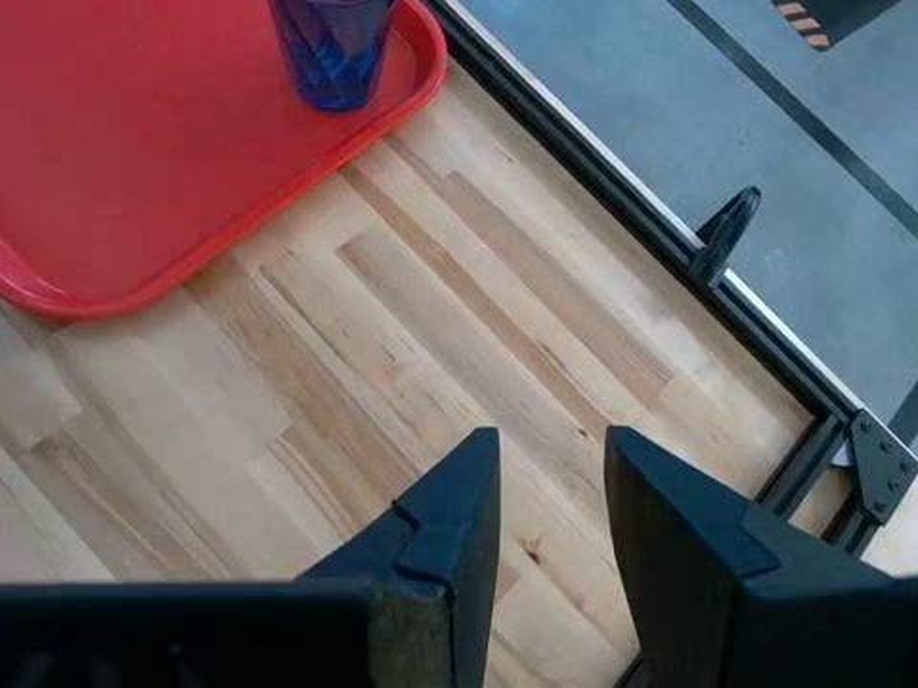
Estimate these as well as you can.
- Along the approach vector, what's the offset from the TCP to the dark blue cup in millimeters? Digits only.
= 325
- left shift needed to align gripper with the dark blue cup? Return a boolean.
= true
- My hand camera: how far up or down to the dark blue cup from my aim in millimeters?
= up by 104
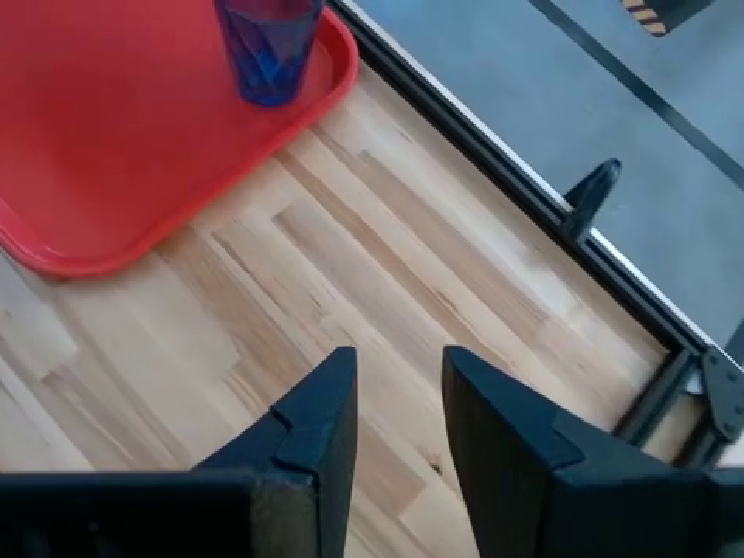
- Along the approach vector, what's the offset from the TCP to the dark blue cup in millimeters? Digits only.
= 309
- left shift needed to align gripper with the dark blue cup? Return a boolean.
= true
- My hand camera: how far up or down to the dark blue cup from my aim in millimeters?
= up by 101
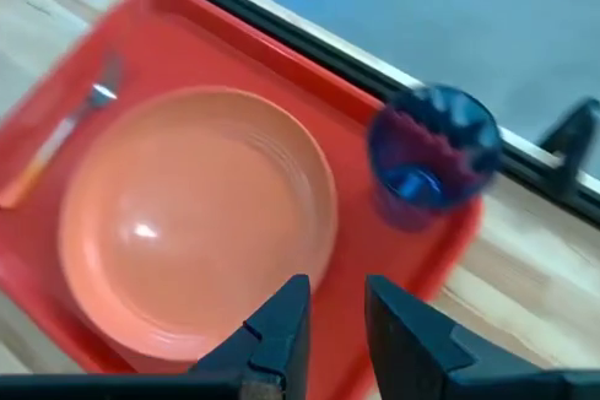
- Along the approach vector, what's the offset from the TCP to the dark blue cup in millimeters? Digits only.
= 218
- left shift needed to align gripper with the dark blue cup? Return a boolean.
= false
- My hand camera: how far up or down to the dark blue cup from my aim in millimeters?
= up by 9
